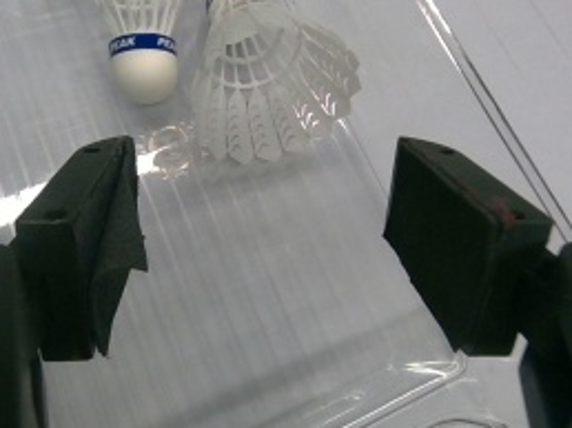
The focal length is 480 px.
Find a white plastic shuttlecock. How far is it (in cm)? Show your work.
Location: (276, 83)
Edges: (203, 58), (361, 84)
Size in the image = √((361 - 203)² + (84 - 58)²) = 160 px
Physical size ≈ 6.1 cm
Depth = focal length × physical size / size in the image = 480 × 6.1 / 160 = 18.3 cm
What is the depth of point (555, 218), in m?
0.212
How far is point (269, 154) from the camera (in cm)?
19.8
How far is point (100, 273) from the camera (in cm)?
8.7
